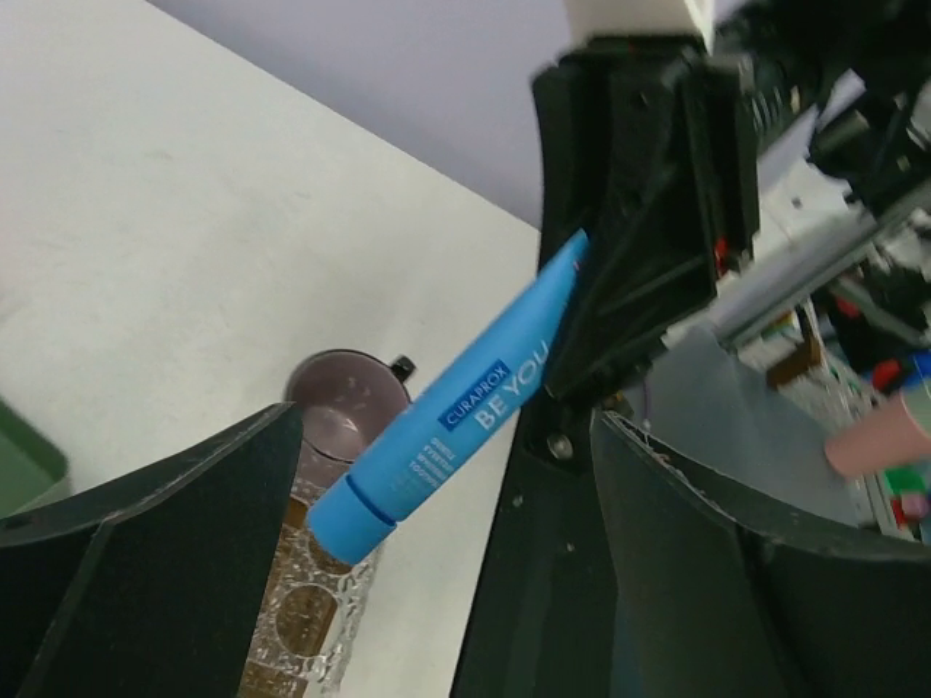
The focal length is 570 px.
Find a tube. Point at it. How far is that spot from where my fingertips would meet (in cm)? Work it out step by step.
Where the fingertips would meet: pixel (443, 421), depth ≈ 14.9 cm
Tube: pixel (431, 439), depth ≈ 21.1 cm
Forward = object depth − fingertip depth = 21.1 − 14.9 = 6.2 cm
Right of the fingertips ≈ -0.6 cm
Down from the fingertips ≈ 1.4 cm
Distance = √(forward² + right² + down²) = √(6.2² + (-0.6)² + 1.4²) = 6.4 cm
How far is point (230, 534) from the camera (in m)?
0.108
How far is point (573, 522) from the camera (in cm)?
55.6
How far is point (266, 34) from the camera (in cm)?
75.2
